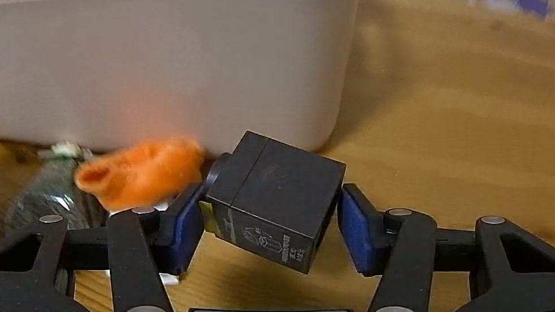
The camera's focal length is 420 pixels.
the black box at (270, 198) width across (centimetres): 3.5
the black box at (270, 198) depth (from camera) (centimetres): 11.8
